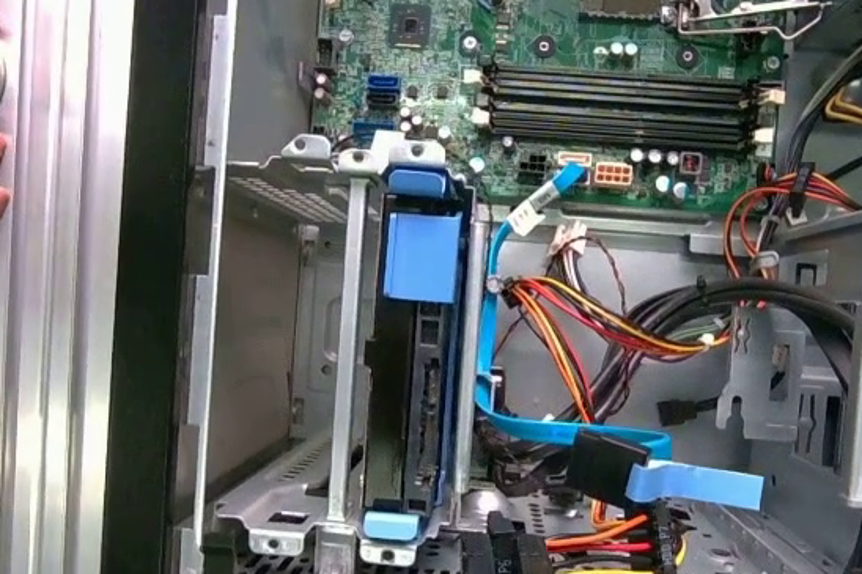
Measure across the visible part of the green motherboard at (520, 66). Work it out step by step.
Real size ≈ 24.3 cm
Edges: (319, 58), (781, 77)
Size in the image = √((781 - 319)² + (77 - 58)²) = 462 px
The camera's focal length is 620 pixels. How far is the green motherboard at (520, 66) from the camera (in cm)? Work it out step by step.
Distance = focal length × real size / size in the image = 620 × 24.3 / 462 = 32.6 cm
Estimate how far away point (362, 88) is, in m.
0.331
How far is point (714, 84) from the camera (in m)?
0.320
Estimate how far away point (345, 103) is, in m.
0.331
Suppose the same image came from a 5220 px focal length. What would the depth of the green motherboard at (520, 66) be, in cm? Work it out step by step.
Distance = focal length × real size / size in the image = 5220 × 24.3 / 462 = 274.6 cm
